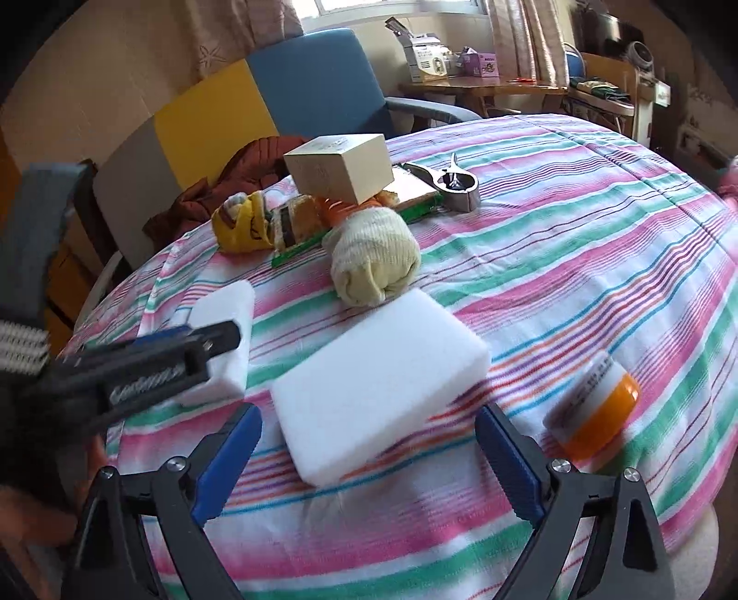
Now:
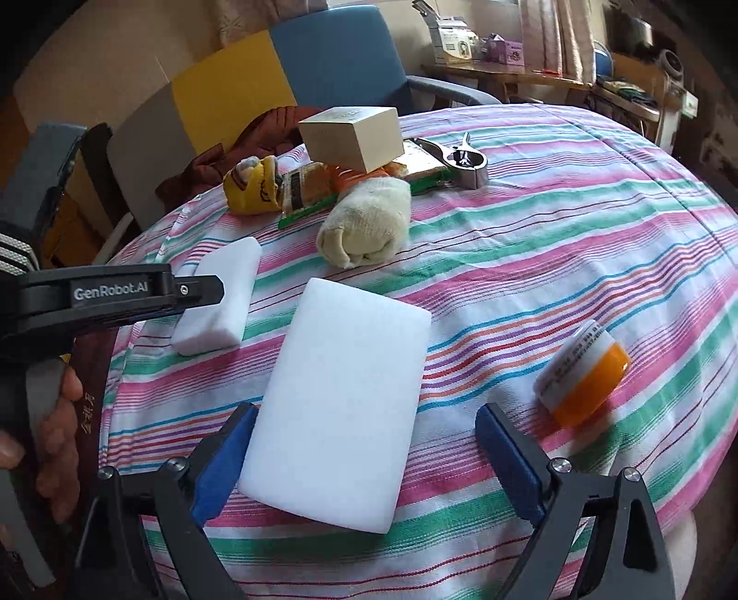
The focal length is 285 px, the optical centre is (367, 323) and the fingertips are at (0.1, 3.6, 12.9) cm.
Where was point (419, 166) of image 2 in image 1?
[411, 193]
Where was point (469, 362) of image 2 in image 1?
[483, 398]
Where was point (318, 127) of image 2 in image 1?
[305, 159]
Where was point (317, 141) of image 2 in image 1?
[305, 174]
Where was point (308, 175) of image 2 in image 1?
[298, 209]
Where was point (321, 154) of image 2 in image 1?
[310, 187]
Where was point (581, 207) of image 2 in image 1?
[575, 219]
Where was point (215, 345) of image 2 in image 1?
[218, 395]
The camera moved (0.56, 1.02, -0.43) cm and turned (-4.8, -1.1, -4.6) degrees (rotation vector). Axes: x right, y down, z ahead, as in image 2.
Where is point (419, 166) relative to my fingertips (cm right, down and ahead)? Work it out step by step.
Match in image 1: (411, 193)
Lens distortion: too large to triangulate
Estimated depth ≈ 22.2 cm
Right of the camera ≈ 4.6 cm
Down from the camera ≈ -13.9 cm
From the fingertips = (right, down, depth) − fingertips = (4.6, -13.9, 22.2) − (0.1, 3.6, 12.9) = (4.5, -17.5, 9.3) cm
Between the fingers? no
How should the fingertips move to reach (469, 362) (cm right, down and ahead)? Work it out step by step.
Match in image 1: (483, 398)
Lens distortion: too large to triangulate
Estimated depth ≈ 12.9 cm
Right of the camera ≈ 4.8 cm
Down from the camera ≈ 1.8 cm
From the fingertips = (right, down, depth) − fingertips = (4.8, 1.8, 12.9) − (0.1, 3.6, 12.9) = (4.7, -1.8, 0.0) cm
Between the fingers? maybe
